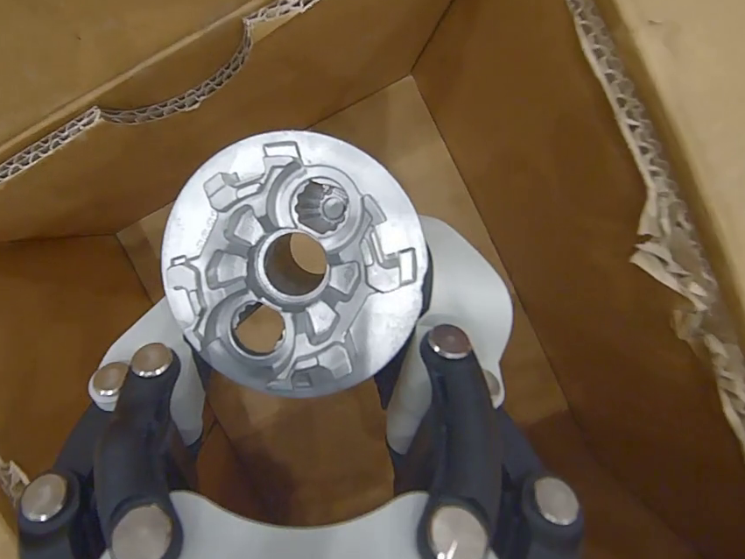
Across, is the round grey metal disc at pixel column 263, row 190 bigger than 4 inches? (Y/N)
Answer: N.
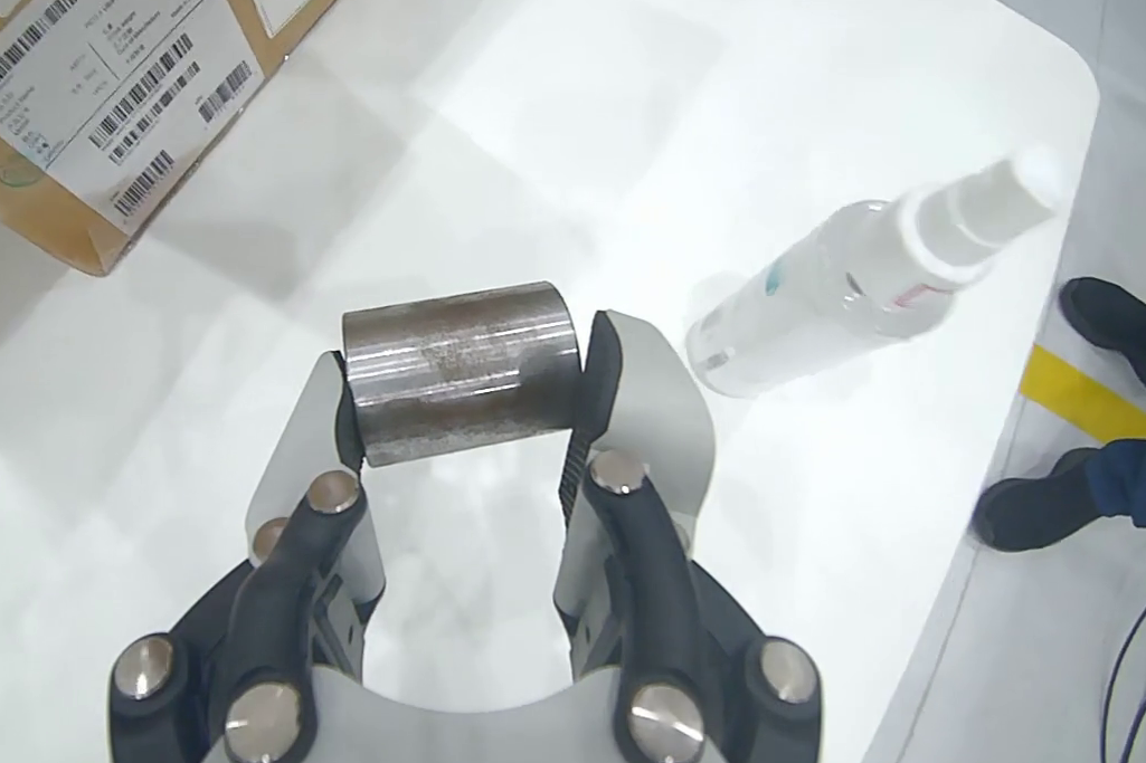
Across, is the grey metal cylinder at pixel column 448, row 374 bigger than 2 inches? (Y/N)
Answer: N.
